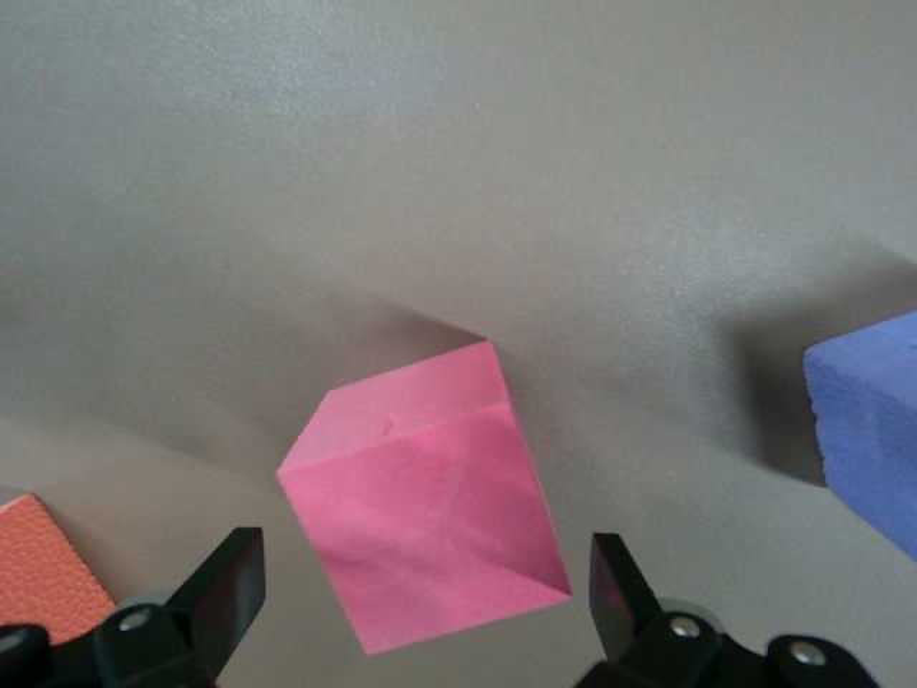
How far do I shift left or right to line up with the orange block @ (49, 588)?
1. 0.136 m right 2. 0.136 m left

2

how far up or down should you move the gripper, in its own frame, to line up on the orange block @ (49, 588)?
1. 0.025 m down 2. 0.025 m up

1

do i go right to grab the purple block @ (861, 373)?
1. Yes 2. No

1

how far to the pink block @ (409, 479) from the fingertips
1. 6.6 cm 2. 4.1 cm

2

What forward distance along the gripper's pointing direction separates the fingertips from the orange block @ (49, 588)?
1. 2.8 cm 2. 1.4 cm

1

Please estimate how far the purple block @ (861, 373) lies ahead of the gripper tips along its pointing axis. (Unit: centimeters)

0.6 cm

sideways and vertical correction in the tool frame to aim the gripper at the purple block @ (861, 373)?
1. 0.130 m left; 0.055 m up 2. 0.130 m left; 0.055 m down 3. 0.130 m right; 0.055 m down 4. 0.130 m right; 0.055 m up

4

